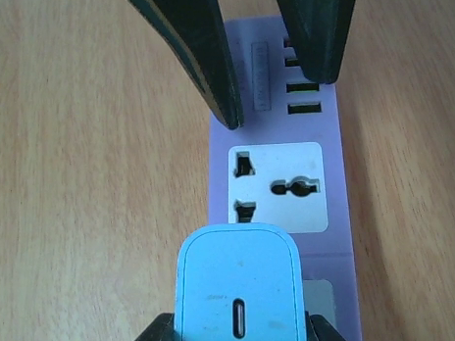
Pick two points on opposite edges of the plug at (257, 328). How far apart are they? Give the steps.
Real size: about 2.7 cm
Endpoints: (175, 328), (305, 328)
Apparent size = 305 - 175 = 130 px
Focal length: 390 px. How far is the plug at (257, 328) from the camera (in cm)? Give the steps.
Depth = focal length * real size / apparent size = 390 * 2.7 / 130 = 8.1 cm
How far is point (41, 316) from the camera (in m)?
0.16
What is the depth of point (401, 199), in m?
0.16
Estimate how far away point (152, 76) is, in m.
0.20
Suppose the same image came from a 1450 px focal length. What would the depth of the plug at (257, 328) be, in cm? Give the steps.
Depth = focal length * real size / apparent size = 1450 * 2.7 / 130 = 30.1 cm
